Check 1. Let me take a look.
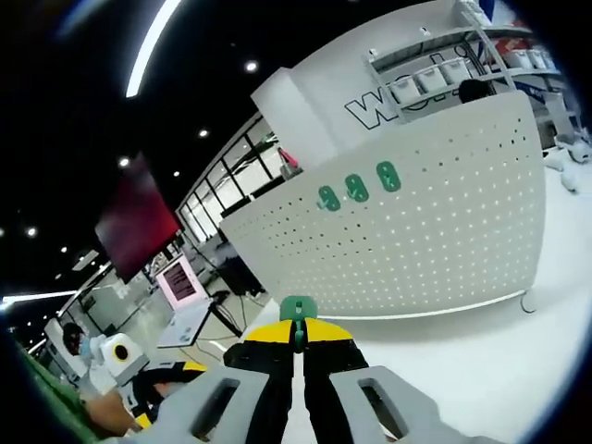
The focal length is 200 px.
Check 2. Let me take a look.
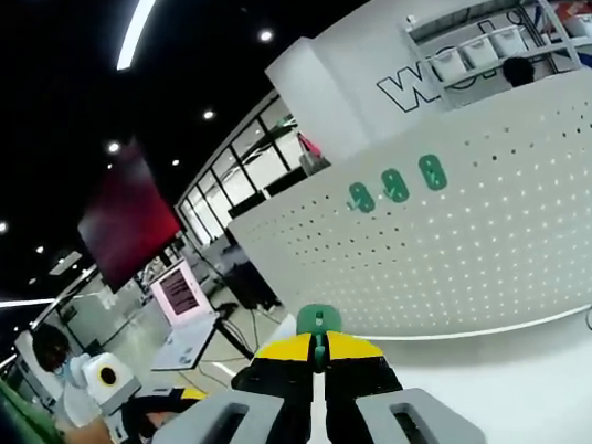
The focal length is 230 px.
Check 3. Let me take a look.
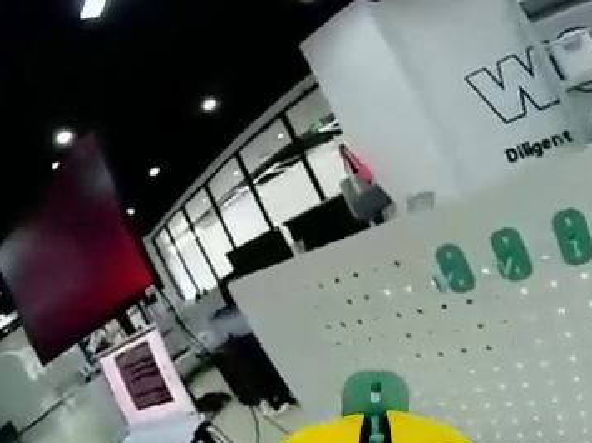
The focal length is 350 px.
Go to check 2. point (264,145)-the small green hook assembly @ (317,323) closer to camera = The small green hook assembly @ (317,323).
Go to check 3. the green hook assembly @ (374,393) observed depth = 0.1 m.
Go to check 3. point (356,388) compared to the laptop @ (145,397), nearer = Point (356,388).
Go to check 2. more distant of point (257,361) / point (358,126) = Point (358,126).
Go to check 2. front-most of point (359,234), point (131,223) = Point (359,234).
